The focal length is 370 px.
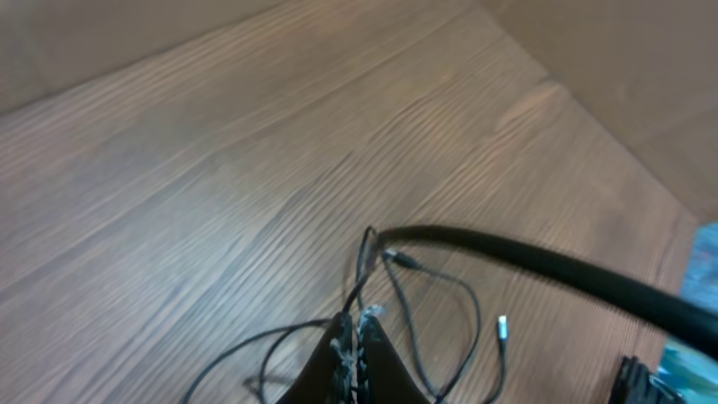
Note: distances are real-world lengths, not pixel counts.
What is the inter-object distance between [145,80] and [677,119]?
870 millimetres

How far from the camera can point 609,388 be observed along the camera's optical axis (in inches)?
19.73

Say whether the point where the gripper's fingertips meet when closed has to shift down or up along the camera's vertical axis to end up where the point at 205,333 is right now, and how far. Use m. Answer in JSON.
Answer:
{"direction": "down", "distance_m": 0.098}

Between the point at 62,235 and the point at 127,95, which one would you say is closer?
the point at 62,235

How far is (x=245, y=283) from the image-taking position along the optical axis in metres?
0.395

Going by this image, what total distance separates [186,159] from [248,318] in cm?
19.7

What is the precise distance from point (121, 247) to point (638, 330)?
0.720 m

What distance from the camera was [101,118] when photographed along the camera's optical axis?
41.2 centimetres

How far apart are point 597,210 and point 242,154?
0.597m

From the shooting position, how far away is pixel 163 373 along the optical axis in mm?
339

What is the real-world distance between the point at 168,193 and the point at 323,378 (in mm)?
404

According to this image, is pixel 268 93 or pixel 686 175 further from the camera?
pixel 686 175

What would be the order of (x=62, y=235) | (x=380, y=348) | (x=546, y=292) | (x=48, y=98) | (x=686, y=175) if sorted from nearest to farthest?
(x=380, y=348) → (x=62, y=235) → (x=48, y=98) → (x=546, y=292) → (x=686, y=175)

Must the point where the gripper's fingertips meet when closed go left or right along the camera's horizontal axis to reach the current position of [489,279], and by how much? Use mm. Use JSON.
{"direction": "right", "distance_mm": 180}

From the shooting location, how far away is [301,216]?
0.447 meters

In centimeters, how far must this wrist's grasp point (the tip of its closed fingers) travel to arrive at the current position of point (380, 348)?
2.4

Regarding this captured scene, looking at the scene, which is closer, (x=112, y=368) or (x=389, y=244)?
(x=112, y=368)

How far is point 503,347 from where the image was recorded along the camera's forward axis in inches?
18.44

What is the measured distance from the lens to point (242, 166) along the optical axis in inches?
17.57

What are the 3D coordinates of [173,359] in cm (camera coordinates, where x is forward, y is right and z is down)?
(34.6, -17.9, 15.0)

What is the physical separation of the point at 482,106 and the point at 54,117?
0.609 metres

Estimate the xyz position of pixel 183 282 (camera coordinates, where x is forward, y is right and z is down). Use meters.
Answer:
(0.375, -0.183, 0.082)

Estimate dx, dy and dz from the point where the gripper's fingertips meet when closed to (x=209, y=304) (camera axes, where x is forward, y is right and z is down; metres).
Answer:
(0.280, -0.155, 0.071)

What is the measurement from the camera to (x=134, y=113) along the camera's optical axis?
426 mm

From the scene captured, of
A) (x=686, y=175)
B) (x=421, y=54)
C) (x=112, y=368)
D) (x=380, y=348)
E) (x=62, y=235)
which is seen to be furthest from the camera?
(x=686, y=175)

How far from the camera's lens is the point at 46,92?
39.6 cm

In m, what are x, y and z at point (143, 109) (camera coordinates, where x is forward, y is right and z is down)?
(0.432, -0.260, -0.112)
